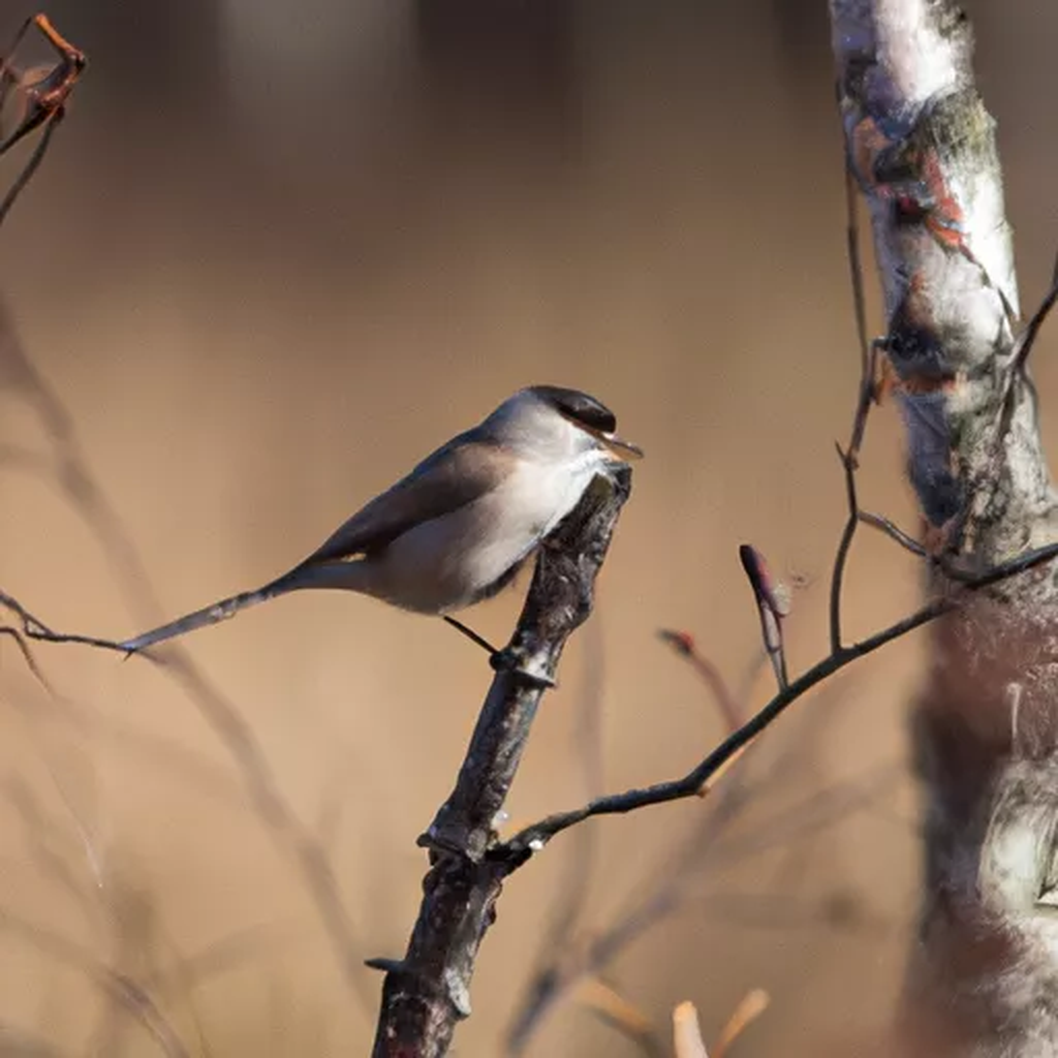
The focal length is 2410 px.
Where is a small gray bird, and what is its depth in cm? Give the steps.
Location: (457, 515)
Edges: (131, 651), (614, 428)
Size in the image = √((614 − 131)² + (651 − 428)²) = 532 px
Real size ≈ 11.8 cm
Depth = focal length × real size ÷ size in the image = 2410 × 11.8 ÷ 532 = 53.5 cm
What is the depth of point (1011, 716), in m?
0.538
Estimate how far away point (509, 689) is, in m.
0.462
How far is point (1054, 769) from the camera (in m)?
0.534
